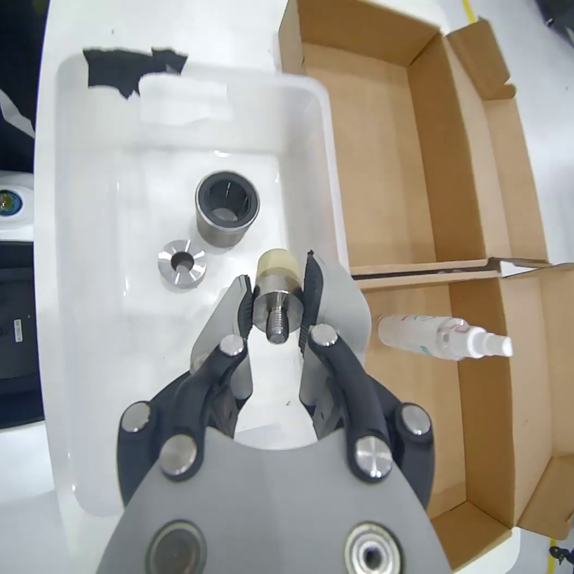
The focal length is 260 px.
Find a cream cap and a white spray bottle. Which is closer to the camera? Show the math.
Cream cap: pixel (274, 293), depth ≈ 11.3 cm
White spray bottle: pixel (436, 337), depth ≈ 23.2 cm
Comparison: 11.3 < 23.2
Closer to the camera: cream cap
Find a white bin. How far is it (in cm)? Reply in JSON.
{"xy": [93, 304], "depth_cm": 22.4}
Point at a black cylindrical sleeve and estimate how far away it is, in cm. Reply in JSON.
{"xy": [226, 208], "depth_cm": 25.4}
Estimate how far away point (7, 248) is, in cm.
41.0
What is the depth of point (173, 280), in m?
0.209
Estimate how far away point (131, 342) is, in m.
0.237
